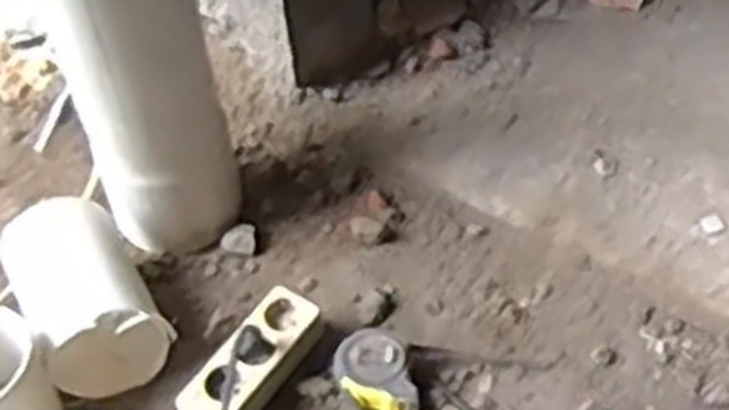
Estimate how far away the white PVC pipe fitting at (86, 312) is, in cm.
114.2
